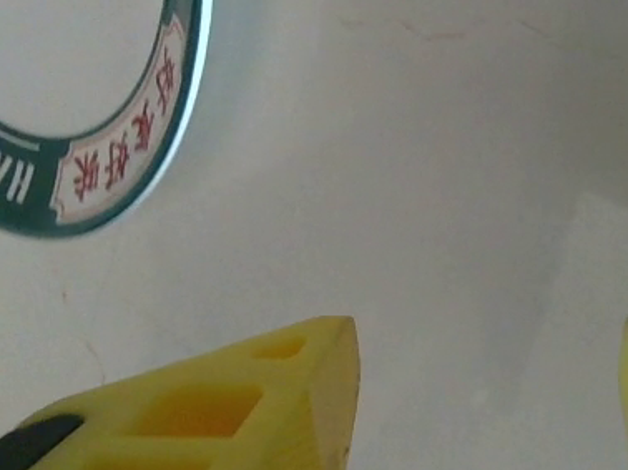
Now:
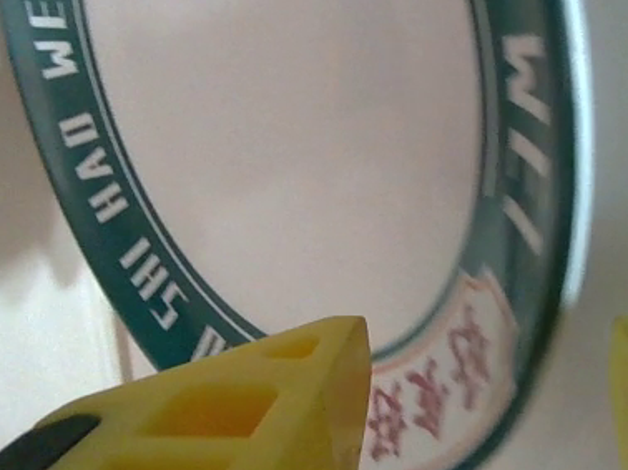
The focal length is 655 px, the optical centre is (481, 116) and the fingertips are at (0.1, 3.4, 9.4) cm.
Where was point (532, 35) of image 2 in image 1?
out of view
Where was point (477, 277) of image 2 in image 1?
[169, 24]
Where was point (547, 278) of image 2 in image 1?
out of view
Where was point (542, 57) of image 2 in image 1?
out of view
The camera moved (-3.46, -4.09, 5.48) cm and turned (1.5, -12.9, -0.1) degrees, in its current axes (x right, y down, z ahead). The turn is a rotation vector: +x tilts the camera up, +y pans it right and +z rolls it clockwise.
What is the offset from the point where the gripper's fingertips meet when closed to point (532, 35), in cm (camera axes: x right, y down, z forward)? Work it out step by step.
In image 1: out of view, so can't triangulate
Estimated depth ≈ 7.9 cm
Right of the camera = (x - centre x) * depth / focal length = (532 - 481) * 7.9 / 655 = 0.6 cm
Down from the camera = (y - centre y) * depth / focal length = (35 - 116) * 7.9 / 655 = -1.0 cm
Offset = (right, down, depth) - fingertips = (0.6, -1.0, 7.9) - (0.1, 3.4, 9.4) = (0.5, -4.4, -1.5) cm
Would closing now pinch that exact spot? no
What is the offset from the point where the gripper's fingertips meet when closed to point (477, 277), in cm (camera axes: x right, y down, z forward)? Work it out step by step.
In image 1: (169, 24)
Lens distortion: small
Without the rotation = (169, 24) rotated by (-1.5, 12.9, 0.1) degrees = (336, 47)
Parallax in y = 47 - 277 = -230 px
Pixels from centre = 47 - 116 = -69 px
Depth = (focal length * move down - pixels from centre * move ahead) / parallax = (655 * (-4.09) - (-69) * 5.48) / (-230) = (-2678.95 - (-378.12)) / (-230) = -2300.83 / (-230) = 10.0 cm
Right of the camera = (x - centre x) * depth / focal length = (477 - 481) * 10.0 / 655 = -0.1 cm
Down from the camera = (y - centre y) * depth / focal length = (277 - 116) * 10.0 / 655 = 2.5 cm
Offset = (right, down, depth) - fingertips = (-0.1, 2.5, 10.0) - (0.1, 3.4, 9.4) = (-0.2, -0.9, 0.6) cm
Would closing now pinch that exact spot? maybe
